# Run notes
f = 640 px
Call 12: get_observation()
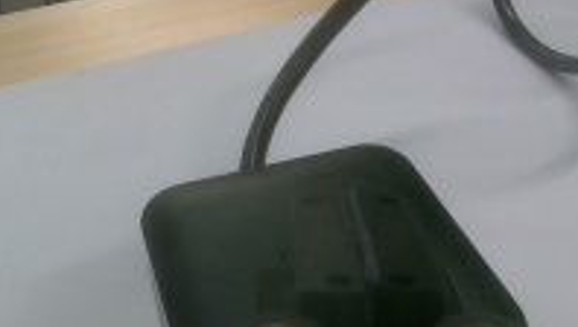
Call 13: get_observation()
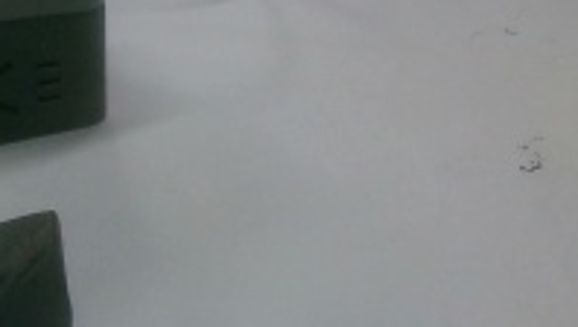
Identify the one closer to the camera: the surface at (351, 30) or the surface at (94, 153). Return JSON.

{"estimate": "surface at (94, 153)"}

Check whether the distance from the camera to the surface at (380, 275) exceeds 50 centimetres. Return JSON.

{"estimate": false}

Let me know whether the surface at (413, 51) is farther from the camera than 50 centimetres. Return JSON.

{"estimate": false}

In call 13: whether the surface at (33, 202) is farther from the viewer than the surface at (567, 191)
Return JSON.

{"estimate": false}

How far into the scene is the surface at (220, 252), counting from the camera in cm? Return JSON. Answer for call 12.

{"estimate_cm": 11.8}

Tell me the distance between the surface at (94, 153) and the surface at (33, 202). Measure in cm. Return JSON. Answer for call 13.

{"estimate_cm": 3.1}

